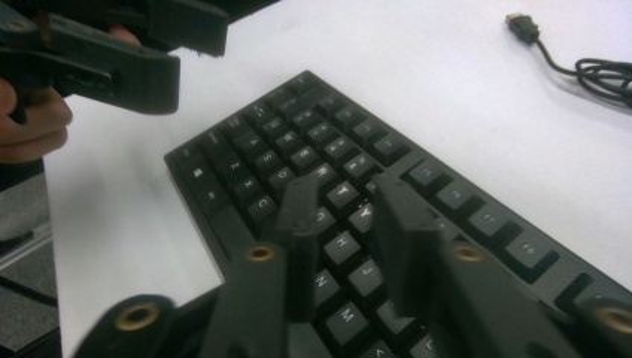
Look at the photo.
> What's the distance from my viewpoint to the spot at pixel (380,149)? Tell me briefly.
The spot at pixel (380,149) sits 18 cm from the camera.
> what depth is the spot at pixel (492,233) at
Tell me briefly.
From where the picture was taken, the spot at pixel (492,233) is about 14 cm away.
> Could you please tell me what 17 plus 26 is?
17 plus 26 is 43.
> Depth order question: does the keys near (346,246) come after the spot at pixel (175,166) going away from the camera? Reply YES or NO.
NO
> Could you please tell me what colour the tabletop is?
The tabletop is white.
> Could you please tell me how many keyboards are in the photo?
There is one keyboard in the photo.
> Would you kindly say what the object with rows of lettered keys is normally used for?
It is normally used for typing text and commands into a computer.
